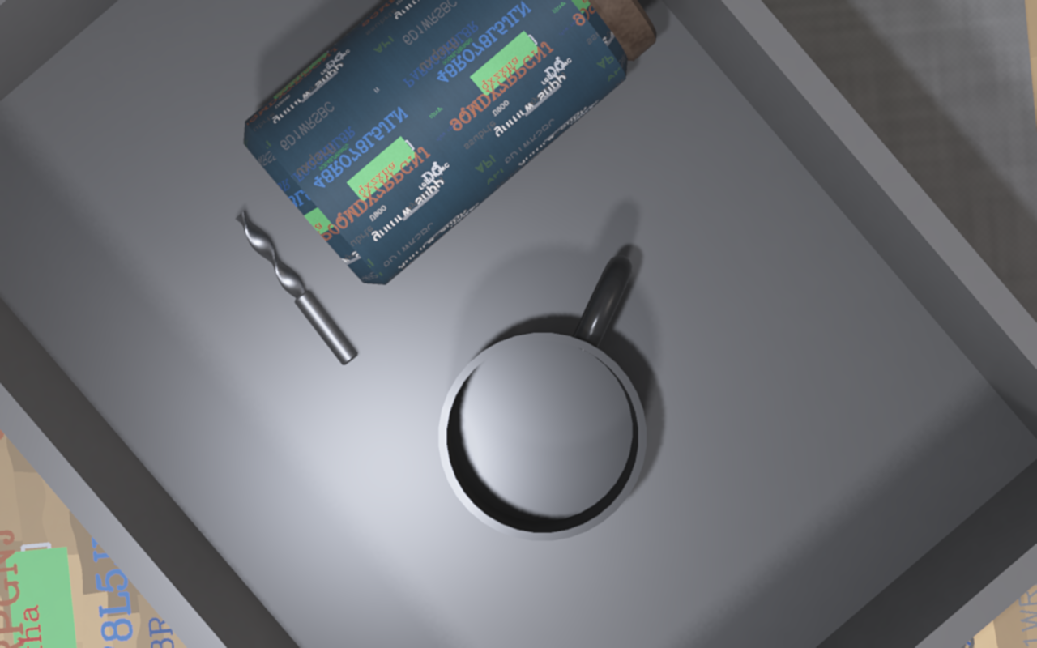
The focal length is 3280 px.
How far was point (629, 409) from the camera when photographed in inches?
51.60

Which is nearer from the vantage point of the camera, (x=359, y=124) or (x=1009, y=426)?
(x=359, y=124)

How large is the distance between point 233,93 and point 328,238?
0.11 meters

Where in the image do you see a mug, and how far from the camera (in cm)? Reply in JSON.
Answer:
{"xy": [546, 427], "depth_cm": 131.1}

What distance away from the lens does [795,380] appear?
131.5cm

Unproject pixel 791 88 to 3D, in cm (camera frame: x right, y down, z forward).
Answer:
(9.7, -8.3, 116.0)

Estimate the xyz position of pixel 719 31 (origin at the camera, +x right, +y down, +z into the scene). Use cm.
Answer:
(7.5, -10.9, 122.0)

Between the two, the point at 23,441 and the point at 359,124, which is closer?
the point at 23,441

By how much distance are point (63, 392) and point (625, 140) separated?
0.24 m

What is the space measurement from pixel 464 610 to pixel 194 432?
0.425 ft

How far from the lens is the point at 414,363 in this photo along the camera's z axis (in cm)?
131.5

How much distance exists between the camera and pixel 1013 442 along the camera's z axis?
1.31 m

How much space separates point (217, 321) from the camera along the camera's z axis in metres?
1.31

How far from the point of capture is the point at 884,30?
131.6 cm

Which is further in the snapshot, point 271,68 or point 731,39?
point 271,68

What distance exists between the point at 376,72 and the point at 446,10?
35 millimetres

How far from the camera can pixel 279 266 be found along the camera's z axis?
1309mm

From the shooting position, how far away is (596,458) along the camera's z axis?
1.31 m
